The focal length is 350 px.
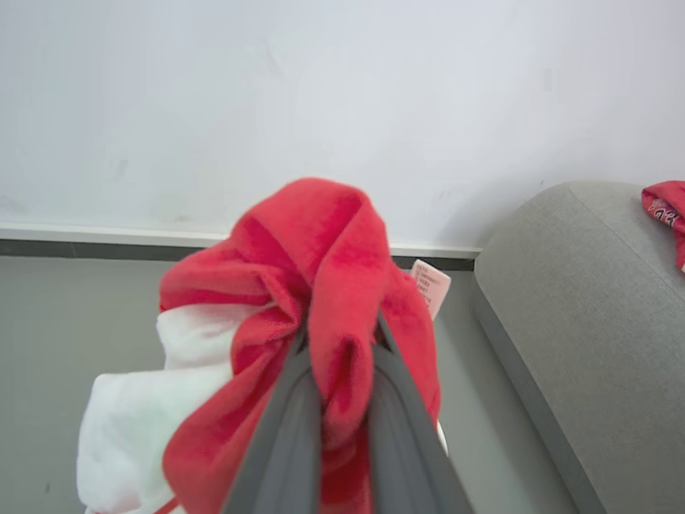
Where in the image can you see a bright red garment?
[312, 243]

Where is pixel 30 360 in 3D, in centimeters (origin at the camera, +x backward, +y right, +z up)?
(-46.2, -44.3, -14.6)

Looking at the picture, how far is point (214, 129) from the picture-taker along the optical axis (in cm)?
51.3

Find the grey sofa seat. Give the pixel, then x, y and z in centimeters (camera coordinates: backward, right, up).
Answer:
[627, 356], at (-41.2, 34.4, -12.0)

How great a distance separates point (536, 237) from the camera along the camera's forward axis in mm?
553

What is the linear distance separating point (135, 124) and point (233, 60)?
16.6 centimetres

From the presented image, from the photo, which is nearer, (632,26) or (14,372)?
(14,372)

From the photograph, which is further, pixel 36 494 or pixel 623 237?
pixel 623 237

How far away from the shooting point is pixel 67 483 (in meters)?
0.38

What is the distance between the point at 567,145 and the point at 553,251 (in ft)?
0.90

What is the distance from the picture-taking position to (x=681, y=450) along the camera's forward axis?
0.35 metres

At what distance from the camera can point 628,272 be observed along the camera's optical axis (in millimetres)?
438

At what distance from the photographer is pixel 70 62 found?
416mm

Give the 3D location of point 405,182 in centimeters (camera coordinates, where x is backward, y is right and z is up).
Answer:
(-65.3, 11.6, 13.8)

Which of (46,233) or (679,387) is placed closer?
(679,387)

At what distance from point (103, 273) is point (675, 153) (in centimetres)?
116.5

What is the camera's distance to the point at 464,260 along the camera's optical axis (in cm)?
84.3

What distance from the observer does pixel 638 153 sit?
0.72 metres

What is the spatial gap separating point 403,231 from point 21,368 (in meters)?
0.68
